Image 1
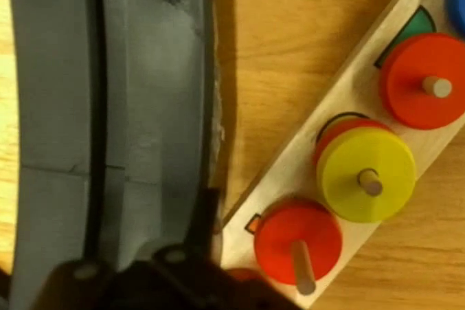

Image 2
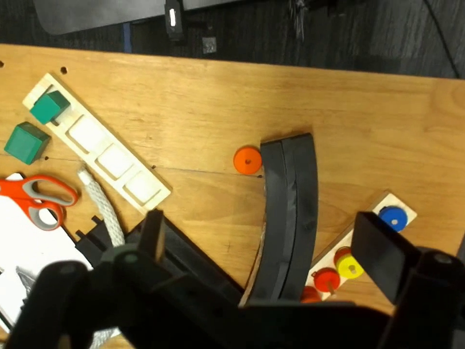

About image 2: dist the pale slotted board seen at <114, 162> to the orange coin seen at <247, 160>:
18.0cm
